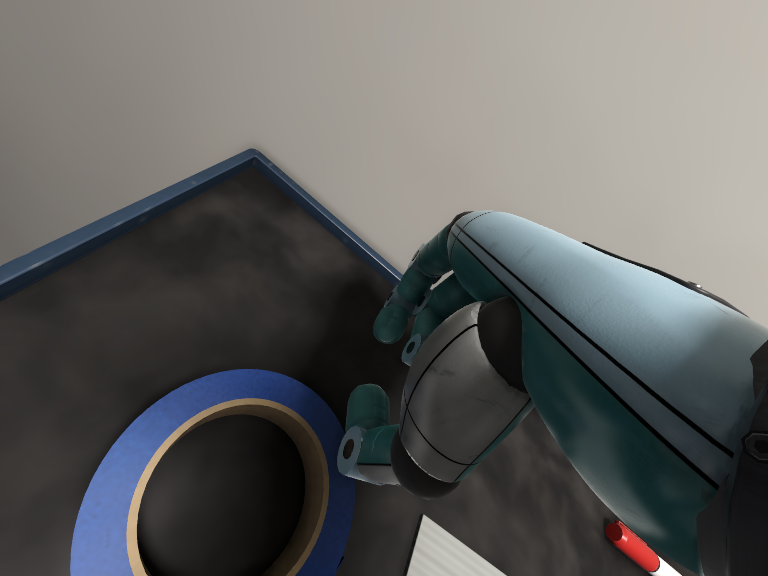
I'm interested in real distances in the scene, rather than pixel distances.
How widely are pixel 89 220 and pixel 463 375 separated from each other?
58.5 cm

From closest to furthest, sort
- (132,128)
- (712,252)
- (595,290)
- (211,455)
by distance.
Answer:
(595,290)
(211,455)
(712,252)
(132,128)

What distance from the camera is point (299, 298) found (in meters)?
0.238

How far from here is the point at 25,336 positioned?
0.150m

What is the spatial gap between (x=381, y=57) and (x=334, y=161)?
0.078 metres

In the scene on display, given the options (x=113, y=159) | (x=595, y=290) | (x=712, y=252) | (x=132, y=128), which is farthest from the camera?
(x=113, y=159)

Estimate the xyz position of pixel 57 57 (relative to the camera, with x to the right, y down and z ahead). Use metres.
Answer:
(-0.295, -0.208, 0.295)

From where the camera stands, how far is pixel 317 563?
0.485ft

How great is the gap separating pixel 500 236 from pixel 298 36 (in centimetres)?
19.8

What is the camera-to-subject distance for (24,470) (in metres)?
0.131

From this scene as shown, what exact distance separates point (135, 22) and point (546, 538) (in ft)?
1.652

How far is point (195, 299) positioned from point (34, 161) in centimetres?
43.4

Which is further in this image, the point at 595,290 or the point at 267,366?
the point at 267,366

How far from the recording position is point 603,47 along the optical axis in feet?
0.518

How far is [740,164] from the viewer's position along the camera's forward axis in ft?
0.541

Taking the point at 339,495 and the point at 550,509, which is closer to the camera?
the point at 339,495

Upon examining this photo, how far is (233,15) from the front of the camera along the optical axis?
214 mm

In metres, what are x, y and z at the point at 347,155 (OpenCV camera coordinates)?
(-0.027, -0.099, 0.245)

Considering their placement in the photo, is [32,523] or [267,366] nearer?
[32,523]

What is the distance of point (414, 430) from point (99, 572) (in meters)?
0.122

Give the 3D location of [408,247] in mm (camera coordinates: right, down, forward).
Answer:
(21, -34, 276)

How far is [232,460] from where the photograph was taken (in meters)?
0.170

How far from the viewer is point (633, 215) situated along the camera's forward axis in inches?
7.76
